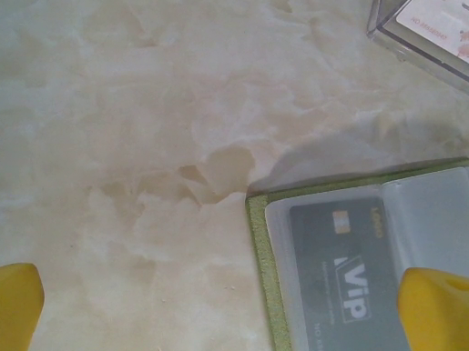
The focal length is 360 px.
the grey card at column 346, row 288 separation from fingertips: 0.11 meters.
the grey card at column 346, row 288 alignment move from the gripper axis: Right: 0.06 meters; down: 0.06 meters.
